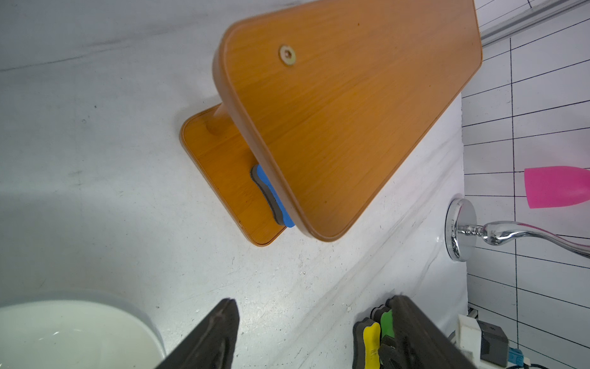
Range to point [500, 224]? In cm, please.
The camera is 44.9 centimetres from point [500, 224].
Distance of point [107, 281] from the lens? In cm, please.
Looks like 17.1 centimetres.
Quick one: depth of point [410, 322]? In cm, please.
7.5 centimetres.
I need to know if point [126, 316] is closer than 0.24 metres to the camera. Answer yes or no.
yes
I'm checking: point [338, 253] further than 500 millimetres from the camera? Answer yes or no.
no
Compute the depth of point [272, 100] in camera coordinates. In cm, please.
The depth is 8.7 centimetres.
